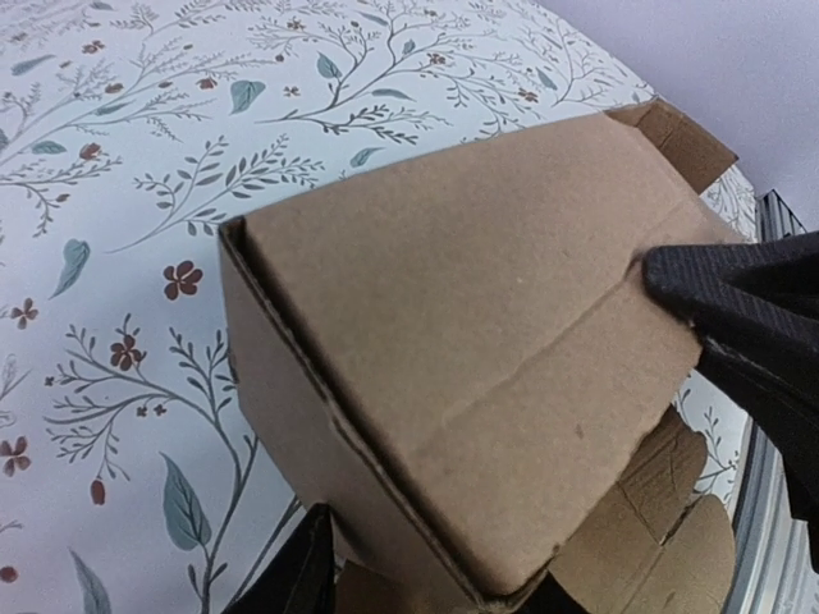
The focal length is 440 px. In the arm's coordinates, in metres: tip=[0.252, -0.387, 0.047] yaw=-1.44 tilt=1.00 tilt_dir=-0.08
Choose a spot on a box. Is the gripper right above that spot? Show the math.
Box: at (458, 363)
Spot straight below the gripper: (407, 526)
Error right in the picture ≈ -0.011 m (measured in the arm's xy plane; from this camera angle, the point appears right of the landing spot)
Error up in the picture ≈ 0.019 m
Picture right, in the arm's axes = (cos(yaw), sin(yaw)) = (cos(-1.44), sin(-1.44)) = (0.130, -0.991)
Picture up, in the arm's axes = (-sin(yaw), cos(yaw)) = (0.991, 0.130)
Move = error right × picture right + error up × picture up = -0.011 × (0.130, -0.991) + 0.019 × (0.991, 0.130) = (0.017, 0.013) m
Goal = tip + move = (0.252, -0.387) + (0.017, 0.013) = (0.269, -0.374) m
Length of the move = √(0.017² + 0.013²) = 0.021 m
Lined up (within 0.02 m)? 0.021 ≥ 0.02, so no
